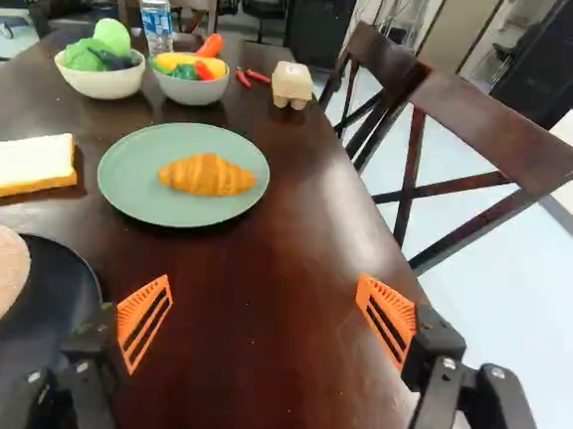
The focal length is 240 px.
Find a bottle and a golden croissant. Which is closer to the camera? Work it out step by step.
Bottle: at (157, 25), depth ≈ 47.3 cm
Golden croissant: at (205, 176), depth ≈ 33.9 cm
Comparison: 33.9 < 47.3
Closer to the camera: golden croissant
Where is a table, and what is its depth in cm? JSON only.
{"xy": [264, 385], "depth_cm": 22.1}
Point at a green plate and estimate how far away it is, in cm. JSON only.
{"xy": [125, 191], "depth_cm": 33.4}
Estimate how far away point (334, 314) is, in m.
0.275
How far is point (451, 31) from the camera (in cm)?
342.4
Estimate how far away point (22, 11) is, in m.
2.507
